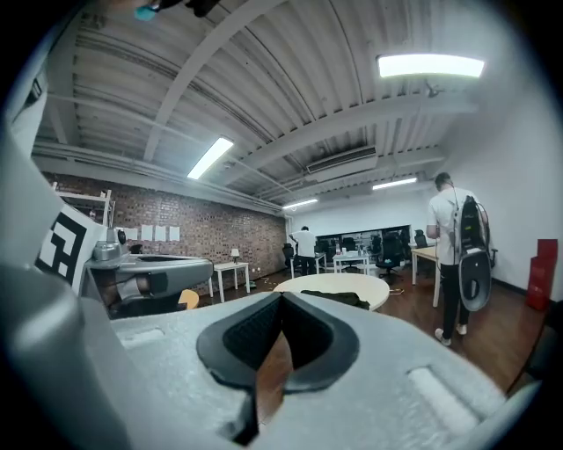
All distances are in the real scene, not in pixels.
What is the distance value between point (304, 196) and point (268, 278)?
11.110 feet

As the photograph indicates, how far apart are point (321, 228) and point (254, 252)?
2770mm

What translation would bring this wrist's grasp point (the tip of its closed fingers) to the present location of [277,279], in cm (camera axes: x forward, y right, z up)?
(388.0, -18.7, -166.8)

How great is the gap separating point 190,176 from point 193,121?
2.877 feet

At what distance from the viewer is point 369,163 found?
2.381 meters

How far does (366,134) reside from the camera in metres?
1.953

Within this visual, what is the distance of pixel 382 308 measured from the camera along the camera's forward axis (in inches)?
64.50

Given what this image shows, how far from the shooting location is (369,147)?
77.93 inches

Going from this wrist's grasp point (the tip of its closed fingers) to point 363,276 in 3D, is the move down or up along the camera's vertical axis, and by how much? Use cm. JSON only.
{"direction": "down", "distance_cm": 48.8}

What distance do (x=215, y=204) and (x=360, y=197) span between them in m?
4.428

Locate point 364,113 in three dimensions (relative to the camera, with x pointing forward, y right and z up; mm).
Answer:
(1336, 1122, 1552)

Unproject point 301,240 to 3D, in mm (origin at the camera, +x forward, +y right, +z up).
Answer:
(3248, 436, -373)

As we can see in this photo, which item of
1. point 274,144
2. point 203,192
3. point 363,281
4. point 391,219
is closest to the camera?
point 363,281

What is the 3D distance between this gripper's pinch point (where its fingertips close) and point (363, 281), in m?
1.317

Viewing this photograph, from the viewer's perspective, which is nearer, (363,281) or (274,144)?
(363,281)

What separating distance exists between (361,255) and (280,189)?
2803 mm

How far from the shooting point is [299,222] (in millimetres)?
5698

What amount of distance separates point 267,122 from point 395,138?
2.531 metres

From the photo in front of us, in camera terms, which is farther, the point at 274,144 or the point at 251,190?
the point at 251,190

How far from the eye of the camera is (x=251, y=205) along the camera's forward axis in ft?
13.719

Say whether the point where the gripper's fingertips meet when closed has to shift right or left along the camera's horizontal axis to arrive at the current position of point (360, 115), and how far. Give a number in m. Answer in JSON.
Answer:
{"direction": "right", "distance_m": 1.074}

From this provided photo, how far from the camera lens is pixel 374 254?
13.567ft

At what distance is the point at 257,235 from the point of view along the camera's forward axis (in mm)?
4407

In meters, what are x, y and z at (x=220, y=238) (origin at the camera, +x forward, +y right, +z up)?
(3.230, -1.643, -0.344)

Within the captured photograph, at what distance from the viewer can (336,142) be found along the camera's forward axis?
2.260 m

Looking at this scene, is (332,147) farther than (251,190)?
No

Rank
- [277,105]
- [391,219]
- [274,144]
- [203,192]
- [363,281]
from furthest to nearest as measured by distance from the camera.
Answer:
[391,219] → [203,192] → [274,144] → [277,105] → [363,281]
